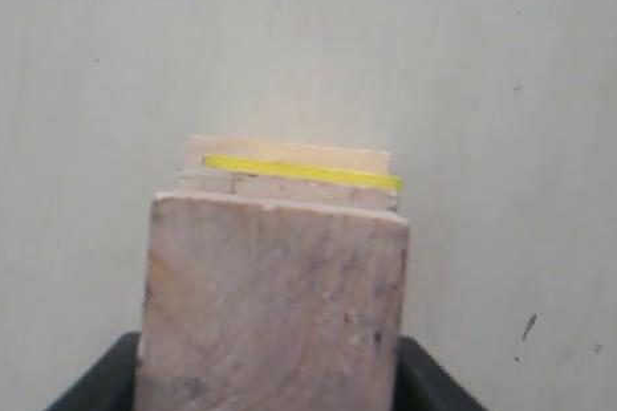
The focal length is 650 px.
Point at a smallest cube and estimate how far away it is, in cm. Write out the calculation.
Pixel: (276, 275)
Opposite edges: (146, 294), (400, 319)
Size in the image = √((400 − 146)² + (319 − 294)²) = 255 px
Actual size ≈ 3.8 cm
Depth = focal length × actual size / size in the image = 650 × 3.8 / 255 = 9.7 cm
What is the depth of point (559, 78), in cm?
31.9
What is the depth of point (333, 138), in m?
0.332
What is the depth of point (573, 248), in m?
0.316
